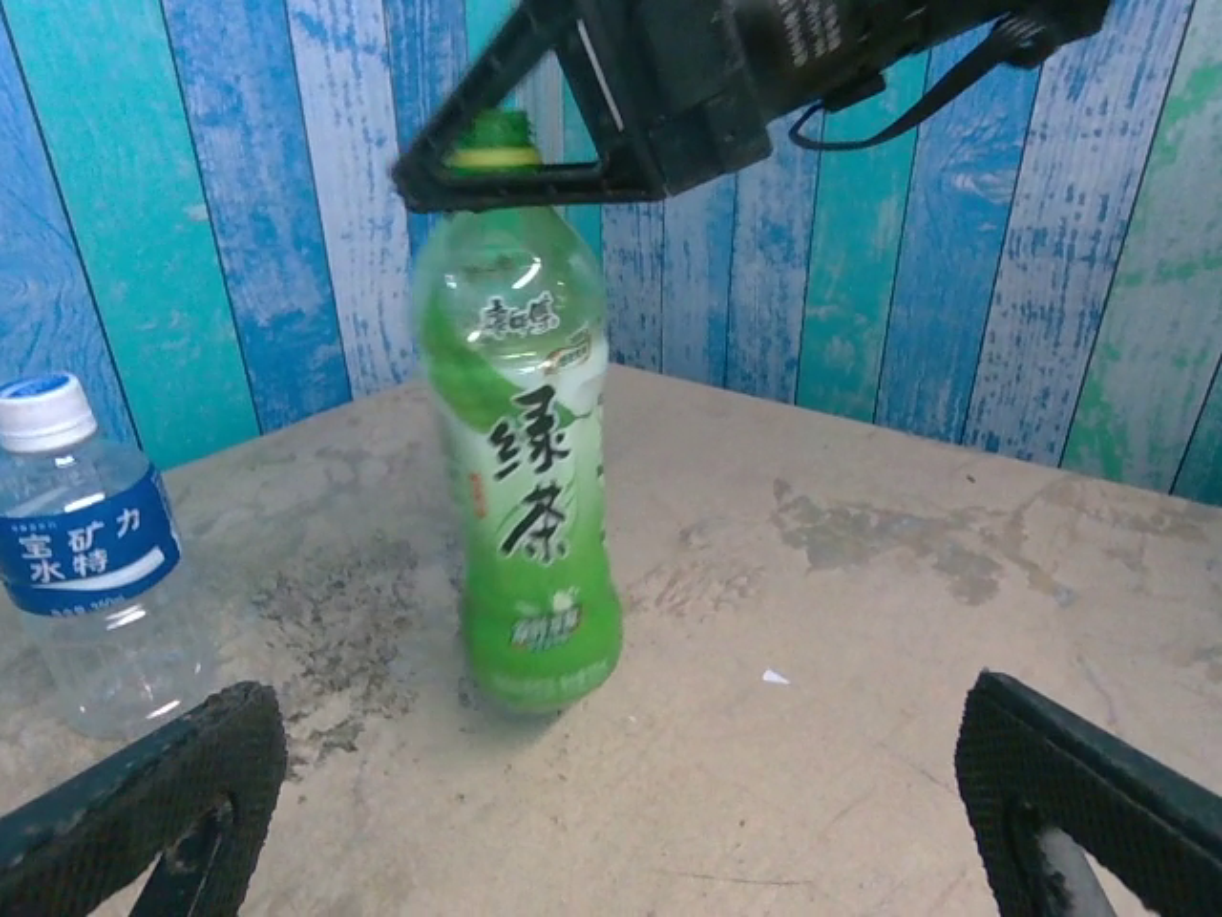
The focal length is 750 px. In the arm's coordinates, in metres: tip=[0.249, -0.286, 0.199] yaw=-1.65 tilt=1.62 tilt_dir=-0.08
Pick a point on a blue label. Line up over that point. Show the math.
Blue label: at (69, 564)
Spot straight below the gripper: below the picture
Offset right in the picture ≈ -0.213 m
Offset up in the picture ≈ 0.170 m
Picture right, in the arm's axes = (cos(yaw), sin(yaw)) = (cos(-1.65), sin(-1.65)) = (-0.079, -0.997)
Picture up, in the arm's axes = (-sin(yaw), cos(yaw)) = (0.997, -0.079)
Move = offset right × picture right + offset up × picture up = -0.213 × (-0.079, -0.997) + 0.170 × (0.997, -0.079) = (0.186, 0.199) m
New position = tip + move = (0.249, -0.286) + (0.186, 0.199) = (0.435, -0.087) m
Length of the move = √(0.186² + 0.199²) = 0.272 m
Already lined up (within 0.02 m)? 0.272 ≥ 0.02, so no
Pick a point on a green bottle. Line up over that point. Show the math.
Green bottle: at (506, 291)
Spot straight below the gripper: below the picture
Offset right in the picture ≈ -0.034 m
Offset up in the picture ≈ 0.154 m
Picture right, in the arm's axes = (cos(yaw), sin(yaw)) = (cos(-1.65), sin(-1.65)) = (-0.079, -0.997)
Picture up, in the arm's axes = (-sin(yaw), cos(yaw)) = (0.997, -0.079)
Move = offset right × picture right + offset up × picture up = -0.034 × (-0.079, -0.997) + 0.154 × (0.997, -0.079) = (0.156, 0.022) m
New position = tip + move = (0.249, -0.286) + (0.156, 0.022) = (0.405, -0.264) m
Length of the move = √(0.156² + 0.022²) = 0.158 m
Already lined up (within 0.02 m)? 0.158 ≥ 0.02, so no
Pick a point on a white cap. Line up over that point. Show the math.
White cap: at (44, 409)
Spot straight below the gripper: below the picture
Offset right in the picture ≈ -0.215 m
Offset up in the picture ≈ 0.185 m
Picture right, in the arm's axes = (cos(yaw), sin(yaw)) = (cos(-1.65), sin(-1.65)) = (-0.079, -0.997)
Picture up, in the arm's axes = (-sin(yaw), cos(yaw)) = (0.997, -0.079)
Move = offset right × picture right + offset up × picture up = -0.215 × (-0.079, -0.997) + 0.185 × (0.997, -0.079) = (0.201, 0.200) m
New position = tip + move = (0.249, -0.286) + (0.201, 0.200) = (0.450, -0.086) m
Length of the move = √(0.201² + 0.200²) = 0.284 m
Already lined up (within 0.02 m)? 0.284 ≥ 0.02, so no
